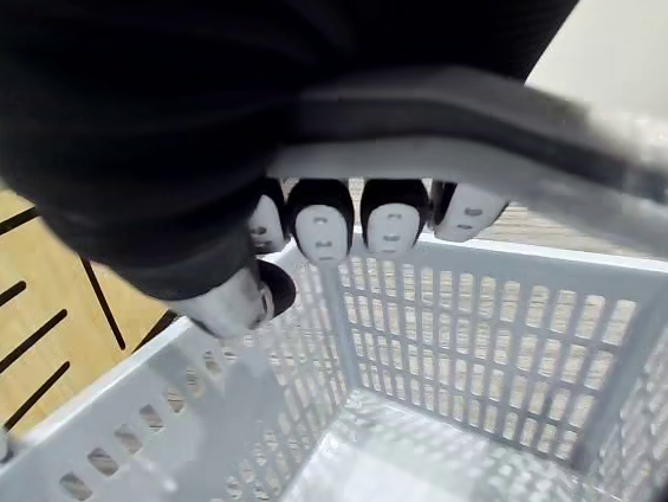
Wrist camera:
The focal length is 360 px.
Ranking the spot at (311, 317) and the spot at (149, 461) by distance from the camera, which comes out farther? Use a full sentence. Between the spot at (311, 317) and the spot at (149, 461), the object deeper in the scene is the spot at (311, 317).
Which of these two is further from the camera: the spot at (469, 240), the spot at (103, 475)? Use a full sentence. As for the spot at (469, 240) and the spot at (103, 475), the farther away is the spot at (469, 240).
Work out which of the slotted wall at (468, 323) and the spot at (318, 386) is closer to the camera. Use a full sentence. Between the slotted wall at (468, 323) and the spot at (318, 386), the one more in the foreground is the slotted wall at (468, 323).
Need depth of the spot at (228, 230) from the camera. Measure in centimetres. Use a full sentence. The z-distance from the camera to the spot at (228, 230) is 6.7 cm.
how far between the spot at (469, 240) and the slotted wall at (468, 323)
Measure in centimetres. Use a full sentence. The distance separating the spot at (469, 240) and the slotted wall at (468, 323) is roughly 6.6 cm.
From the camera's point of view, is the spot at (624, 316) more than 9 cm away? yep
